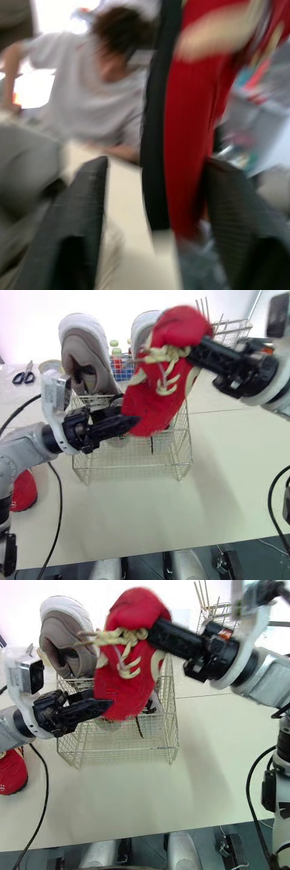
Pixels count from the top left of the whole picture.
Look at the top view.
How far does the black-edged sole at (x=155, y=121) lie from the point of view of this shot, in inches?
3.1
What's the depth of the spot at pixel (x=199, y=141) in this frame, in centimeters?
8.2
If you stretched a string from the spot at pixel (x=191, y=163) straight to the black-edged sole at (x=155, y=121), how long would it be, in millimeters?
19
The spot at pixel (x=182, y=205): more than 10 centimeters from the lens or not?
no
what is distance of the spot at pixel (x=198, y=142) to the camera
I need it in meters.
0.081
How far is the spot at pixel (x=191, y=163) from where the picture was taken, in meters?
0.082
